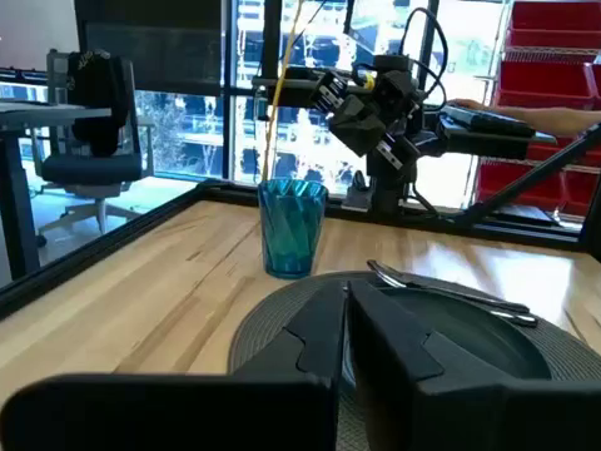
Tell me if pixel (x=352, y=391) is nearer to the camera than 0.47 m. -> yes
How far away from the viewer does pixel (x=114, y=63) sit? -> approximately 2.2 m
Which is at a greater distance from the camera, pixel (x=406, y=65) or pixel (x=95, y=80)? -> pixel (x=95, y=80)
